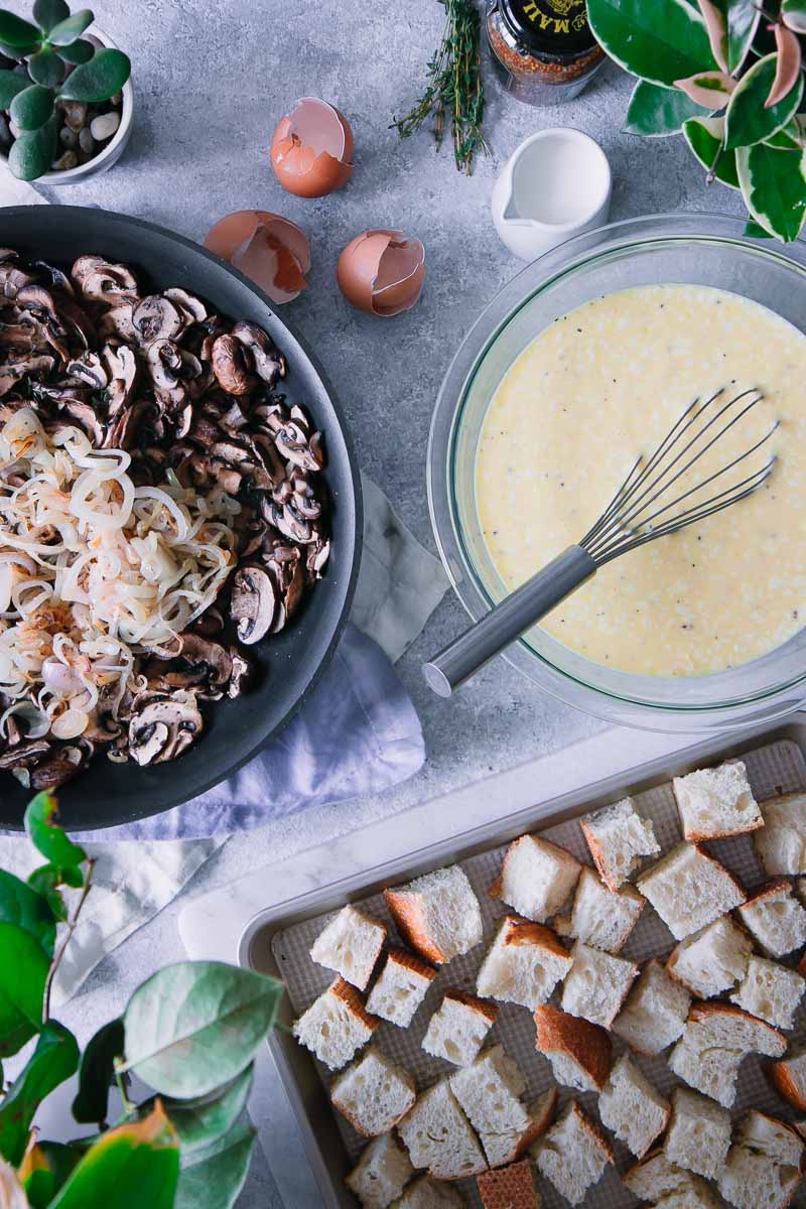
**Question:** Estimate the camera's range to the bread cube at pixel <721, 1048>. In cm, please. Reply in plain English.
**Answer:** The range from the camera to the bread cube at pixel <721, 1048> is 83.9 cm.

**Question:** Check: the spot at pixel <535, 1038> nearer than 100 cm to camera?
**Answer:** Yes

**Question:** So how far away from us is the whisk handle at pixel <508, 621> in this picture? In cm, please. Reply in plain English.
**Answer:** The range from the camera to the whisk handle at pixel <508, 621> is 71.5 cm.

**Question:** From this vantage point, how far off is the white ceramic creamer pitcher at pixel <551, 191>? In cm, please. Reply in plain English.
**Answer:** Relative to the camera, the white ceramic creamer pitcher at pixel <551, 191> sits at a depth of 82.2 cm.

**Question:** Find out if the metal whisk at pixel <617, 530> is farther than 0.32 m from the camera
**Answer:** Yes

